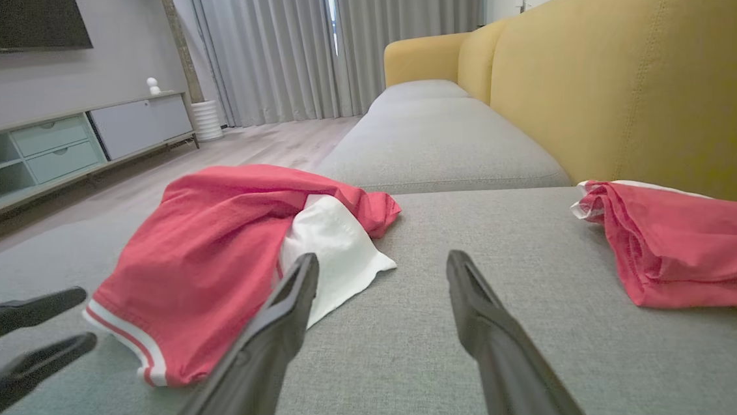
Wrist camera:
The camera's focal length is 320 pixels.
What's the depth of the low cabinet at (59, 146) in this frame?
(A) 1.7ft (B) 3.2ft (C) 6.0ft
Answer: C
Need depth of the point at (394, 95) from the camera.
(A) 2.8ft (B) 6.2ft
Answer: B
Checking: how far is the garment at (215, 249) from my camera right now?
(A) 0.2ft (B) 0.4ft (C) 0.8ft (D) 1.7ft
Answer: C
